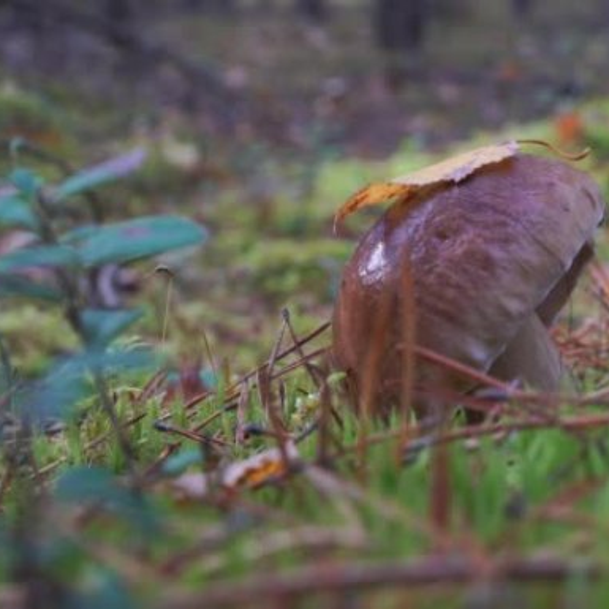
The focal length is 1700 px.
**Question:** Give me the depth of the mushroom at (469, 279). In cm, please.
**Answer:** 44

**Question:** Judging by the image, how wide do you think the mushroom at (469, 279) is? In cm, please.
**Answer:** 8

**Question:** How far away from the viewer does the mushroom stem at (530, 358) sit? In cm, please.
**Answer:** 47

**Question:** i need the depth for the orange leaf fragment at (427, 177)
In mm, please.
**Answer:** 456

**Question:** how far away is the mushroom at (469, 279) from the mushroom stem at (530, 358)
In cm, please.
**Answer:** 4

